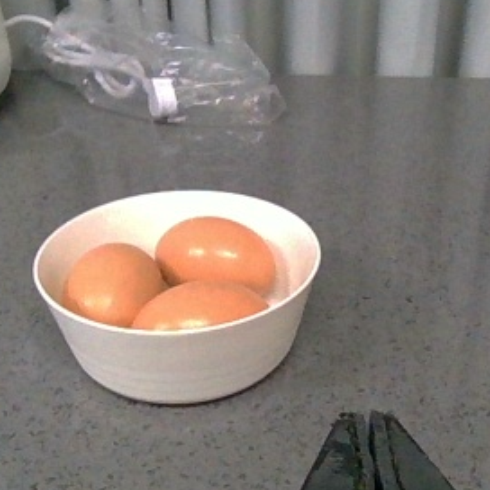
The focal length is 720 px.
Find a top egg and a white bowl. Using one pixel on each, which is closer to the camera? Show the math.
Top egg: at (204, 247), depth ≈ 32.9 cm
White bowl: at (200, 364), depth ≈ 27.0 cm
Comparison: 27.0 < 32.9
Closer: white bowl
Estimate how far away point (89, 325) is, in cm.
26.1
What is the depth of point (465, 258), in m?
0.403
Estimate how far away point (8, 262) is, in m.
0.391
